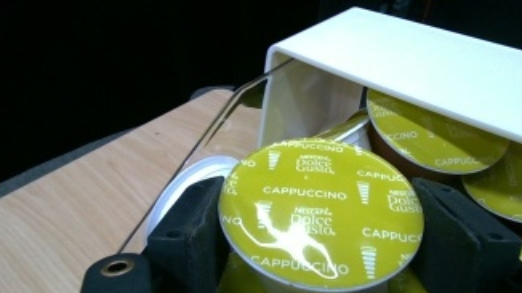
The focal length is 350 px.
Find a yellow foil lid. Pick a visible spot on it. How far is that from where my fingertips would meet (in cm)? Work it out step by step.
Where the fingertips would meet: pixel (316, 212), depth ~ 11.2 cm
Yellow foil lid: pixel (321, 208), depth ~ 7.7 cm
Ahead = object depth - fingertip depth = 7.7 - 11.2 = -3.5 cm
Right of the fingertips ~ -0.2 cm
Down from the fingertips ~ -0.3 cm
Distance = sqrt(ahead**2 + right**2 + down**2) = sqrt((-3.5)**2 + (-0.2)**2 + (-0.3)**2) = 3.5 cm
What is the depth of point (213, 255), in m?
0.080
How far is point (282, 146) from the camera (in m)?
0.091
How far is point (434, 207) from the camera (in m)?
0.080
